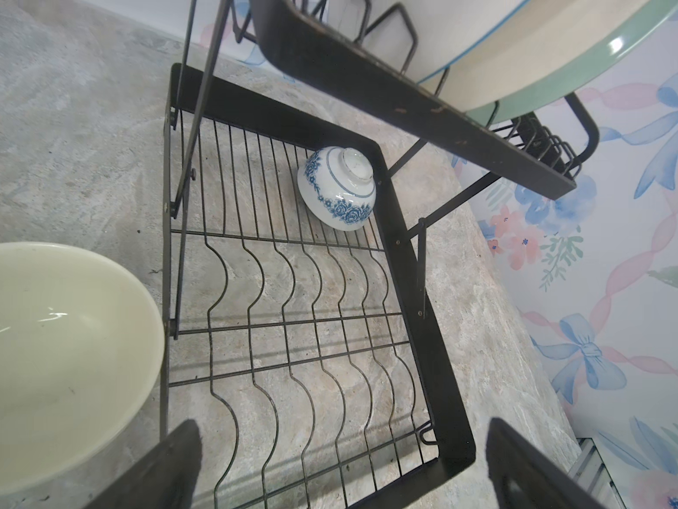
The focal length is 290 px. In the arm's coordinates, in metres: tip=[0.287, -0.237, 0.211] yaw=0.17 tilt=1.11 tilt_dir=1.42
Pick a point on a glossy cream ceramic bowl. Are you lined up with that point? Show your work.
Glossy cream ceramic bowl: at (337, 188)
Spot straight below the gripper: (210, 451)
Error right in the picture: about 0.076 m
Error up in the picture: about 0.254 m
Picture right, in the arm's axes = (cos(yaw), sin(yaw)) = (cos(0.17), sin(0.17)) = (0.986, 0.169)
Picture up, in the arm's axes = (-sin(yaw), cos(yaw)) = (-0.169, 0.986)
Move = error right * picture right + error up * picture up = 0.076 * (0.986, 0.169) + 0.254 * (-0.169, 0.986) = (0.032, 0.263) m
New position = tip + move = (0.287, -0.237) + (0.032, 0.263) = (0.319, 0.026) m
Distance to move = sqrt(0.032^2 + 0.263^2) = 0.265 m
Lined up (within 0.02 m)? 0.265 >= 0.02, so no
